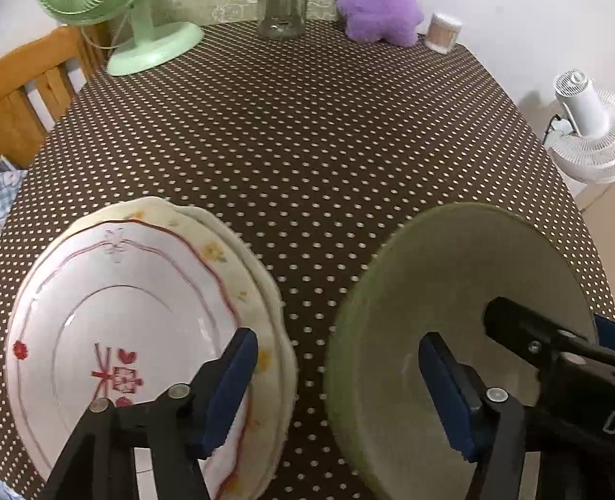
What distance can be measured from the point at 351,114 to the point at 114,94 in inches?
12.92

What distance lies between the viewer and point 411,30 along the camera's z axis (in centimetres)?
35.3

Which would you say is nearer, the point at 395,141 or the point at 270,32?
the point at 395,141

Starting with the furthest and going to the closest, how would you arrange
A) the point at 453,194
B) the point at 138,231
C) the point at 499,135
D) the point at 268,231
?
the point at 499,135 > the point at 453,194 > the point at 268,231 > the point at 138,231

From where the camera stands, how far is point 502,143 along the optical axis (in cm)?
29.1

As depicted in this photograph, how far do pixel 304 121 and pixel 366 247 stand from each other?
5.85 inches

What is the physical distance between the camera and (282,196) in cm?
23.4

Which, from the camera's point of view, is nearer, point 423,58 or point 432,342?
point 432,342

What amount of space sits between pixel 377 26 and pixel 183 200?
38.1 cm

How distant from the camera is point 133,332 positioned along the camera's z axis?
15.4 cm

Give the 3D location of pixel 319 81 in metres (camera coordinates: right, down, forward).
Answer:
(0.010, -0.202, 0.313)

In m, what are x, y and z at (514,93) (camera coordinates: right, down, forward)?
(0.526, -0.416, 0.546)

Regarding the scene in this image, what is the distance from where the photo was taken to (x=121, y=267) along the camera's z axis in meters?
0.157

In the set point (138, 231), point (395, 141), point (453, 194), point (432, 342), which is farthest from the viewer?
point (395, 141)

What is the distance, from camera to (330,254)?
0.213 metres

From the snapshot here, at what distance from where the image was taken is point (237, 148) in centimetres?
25.5

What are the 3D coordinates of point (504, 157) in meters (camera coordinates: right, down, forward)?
(0.229, -0.111, 0.278)

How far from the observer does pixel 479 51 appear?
45.8cm

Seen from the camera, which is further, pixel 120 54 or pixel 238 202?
pixel 120 54

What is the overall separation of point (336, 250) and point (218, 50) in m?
0.366

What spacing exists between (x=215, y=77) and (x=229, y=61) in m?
0.049

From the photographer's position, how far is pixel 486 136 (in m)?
0.292

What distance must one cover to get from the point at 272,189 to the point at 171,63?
0.306 meters
